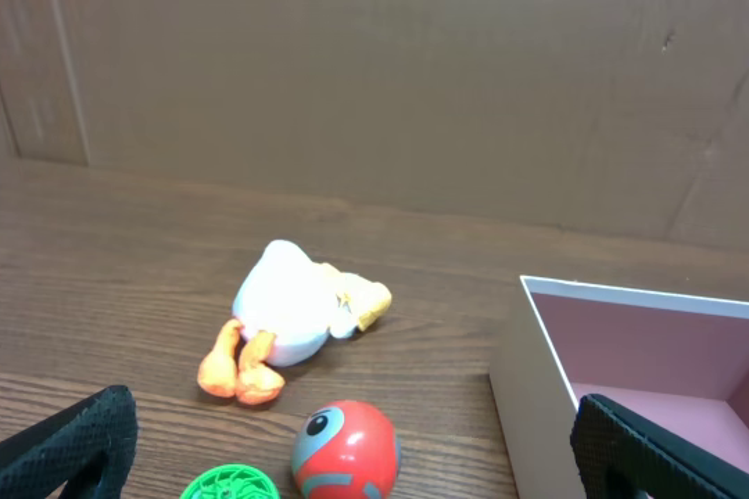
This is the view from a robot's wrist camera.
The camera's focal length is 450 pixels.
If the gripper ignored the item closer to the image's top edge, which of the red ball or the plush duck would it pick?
The red ball
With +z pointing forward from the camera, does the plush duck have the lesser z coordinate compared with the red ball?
No
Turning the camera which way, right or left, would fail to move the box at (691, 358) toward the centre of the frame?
Left
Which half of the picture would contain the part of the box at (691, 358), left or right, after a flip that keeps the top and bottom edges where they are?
Left
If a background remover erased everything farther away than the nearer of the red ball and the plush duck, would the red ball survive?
Yes
